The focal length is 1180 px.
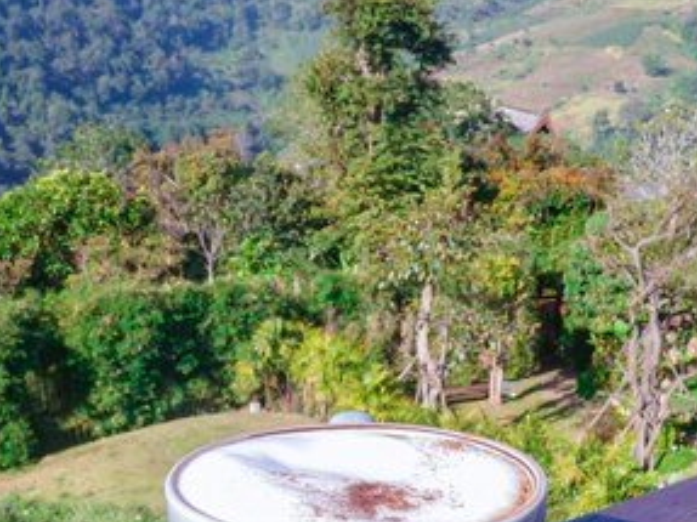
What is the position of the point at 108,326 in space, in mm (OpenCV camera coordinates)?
(-2099, 579, 10381)

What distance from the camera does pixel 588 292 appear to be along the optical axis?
10.4 m

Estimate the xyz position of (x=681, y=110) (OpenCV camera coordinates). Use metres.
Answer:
(3.73, -1.68, 13.22)

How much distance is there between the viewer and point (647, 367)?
26.0 ft

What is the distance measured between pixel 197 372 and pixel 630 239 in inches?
173

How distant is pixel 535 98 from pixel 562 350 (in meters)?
58.8

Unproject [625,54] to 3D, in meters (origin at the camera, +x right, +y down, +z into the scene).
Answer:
(17.44, -12.95, 74.56)

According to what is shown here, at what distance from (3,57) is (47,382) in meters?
62.9

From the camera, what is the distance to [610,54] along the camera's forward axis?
2949 inches

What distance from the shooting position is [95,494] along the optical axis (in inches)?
341

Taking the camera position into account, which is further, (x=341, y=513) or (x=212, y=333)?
(x=212, y=333)

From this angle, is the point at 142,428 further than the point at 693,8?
No

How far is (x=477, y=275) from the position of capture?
33.0ft

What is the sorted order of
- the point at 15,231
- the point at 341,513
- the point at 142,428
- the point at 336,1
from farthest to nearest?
the point at 336,1, the point at 15,231, the point at 142,428, the point at 341,513

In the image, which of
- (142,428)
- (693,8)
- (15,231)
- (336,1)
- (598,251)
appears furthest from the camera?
(693,8)

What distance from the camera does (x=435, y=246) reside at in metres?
9.93

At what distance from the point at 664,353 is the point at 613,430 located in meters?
1.03

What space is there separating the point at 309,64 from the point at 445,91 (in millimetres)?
2322

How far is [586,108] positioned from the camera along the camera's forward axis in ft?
213

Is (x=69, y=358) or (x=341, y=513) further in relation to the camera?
(x=69, y=358)

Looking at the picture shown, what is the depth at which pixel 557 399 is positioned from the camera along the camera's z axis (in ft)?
35.8

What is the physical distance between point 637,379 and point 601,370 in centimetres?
214

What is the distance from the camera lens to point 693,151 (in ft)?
30.2
